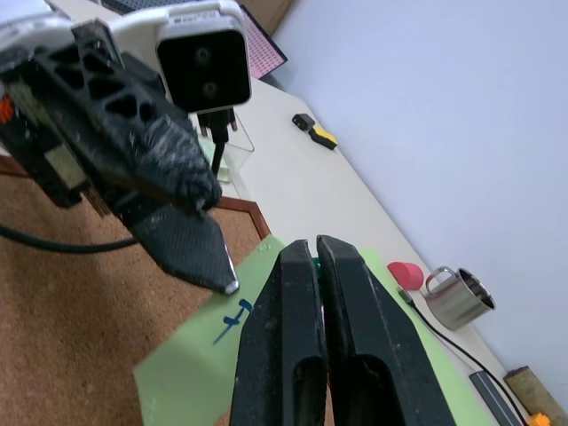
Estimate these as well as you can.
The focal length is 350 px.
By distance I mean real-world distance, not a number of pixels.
The direct distance between the spot at pixel 530,405 and the spot at pixel 51,102 works out to 0.661 m.
The spot at pixel 166,128 sits 0.091 m from the camera.
Seen from the camera, the spot at pixel 530,405 lies at a depth of 0.491 m.
The depth of the spot at pixel 250,326 is 0.066 m.
The picture puts the spot at pixel 51,102 at a depth of 0.106 m.
The camera is separated from the spot at pixel 83,292 by 0.213 m.
